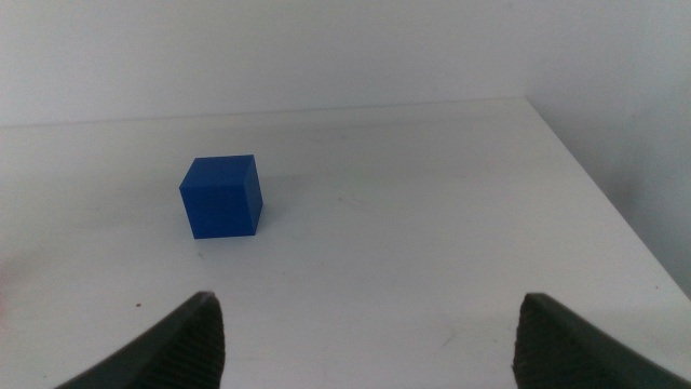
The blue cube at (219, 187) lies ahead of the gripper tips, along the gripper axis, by 25.9 cm.
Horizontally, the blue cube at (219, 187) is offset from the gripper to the left.
